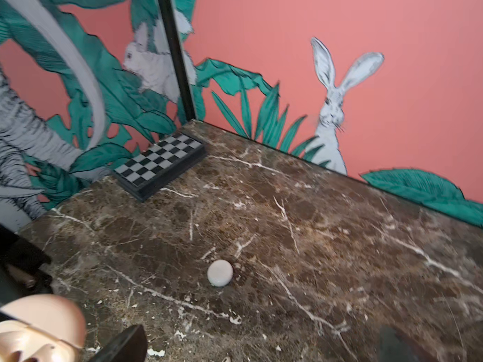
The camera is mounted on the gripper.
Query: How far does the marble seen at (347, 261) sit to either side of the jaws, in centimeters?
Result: Maybe 18.7cm right.
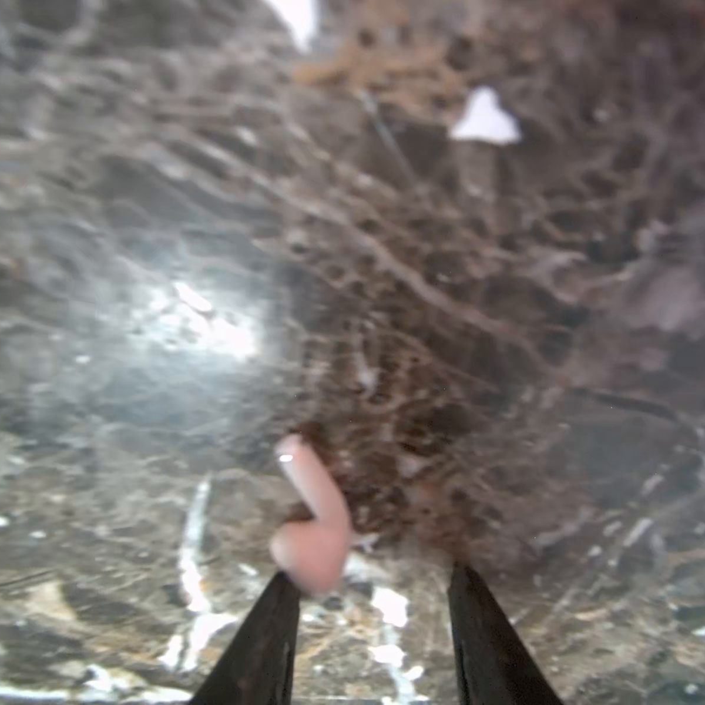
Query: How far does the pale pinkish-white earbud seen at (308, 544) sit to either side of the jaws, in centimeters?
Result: Maybe 1.3cm left.
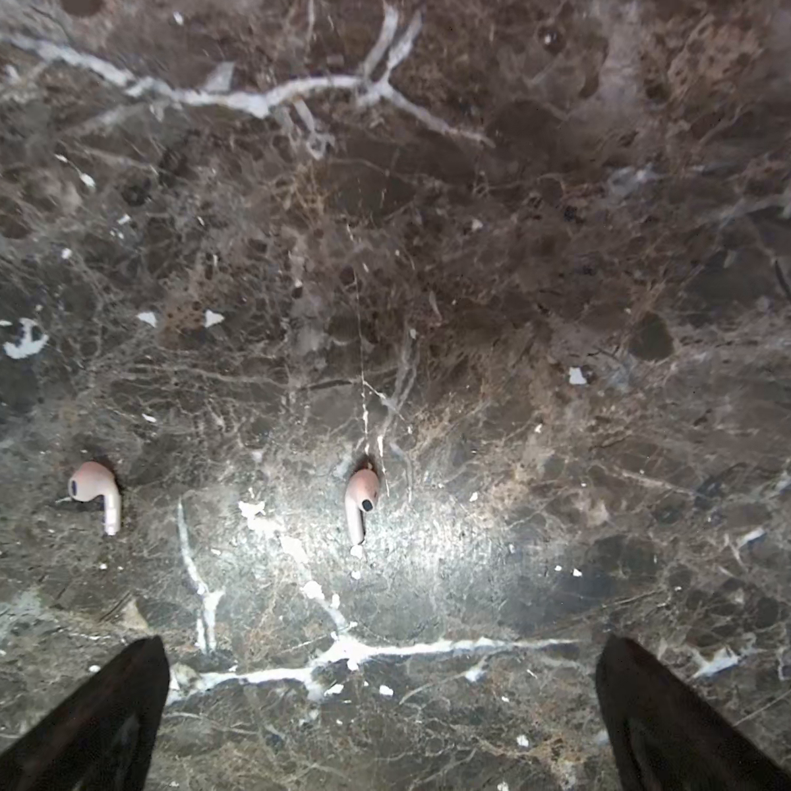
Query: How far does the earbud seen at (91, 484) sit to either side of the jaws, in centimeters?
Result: Maybe 12.1cm left.
